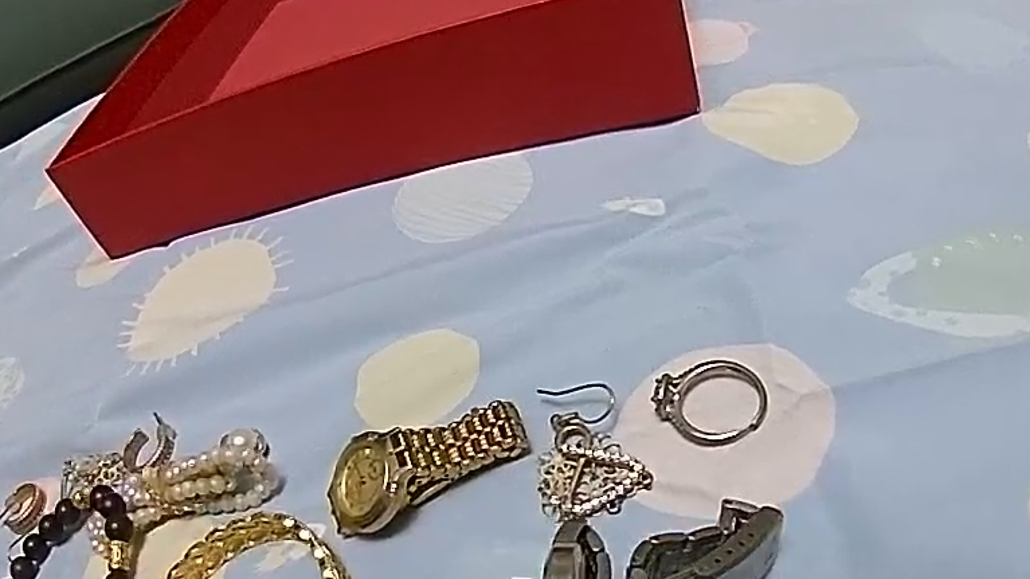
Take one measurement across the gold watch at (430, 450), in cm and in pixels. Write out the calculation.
Real span ≈ 4.8 cm
Endpoints: (331, 503), (515, 406)
Span in pixels = sqrt((515 - 331)^2 + (503 - 406)^2) = 208 px
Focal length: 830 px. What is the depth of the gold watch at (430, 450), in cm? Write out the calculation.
Depth = focal length * real span / span in pixels = 830 * 4.8 / 208 = 19.2 cm
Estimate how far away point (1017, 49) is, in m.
0.24
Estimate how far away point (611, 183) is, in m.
0.24
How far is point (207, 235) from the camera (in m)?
0.28
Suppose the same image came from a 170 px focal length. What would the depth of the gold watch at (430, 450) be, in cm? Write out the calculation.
Depth = focal length * real span / span in pixels = 170 * 4.8 / 208 = 3.9 cm
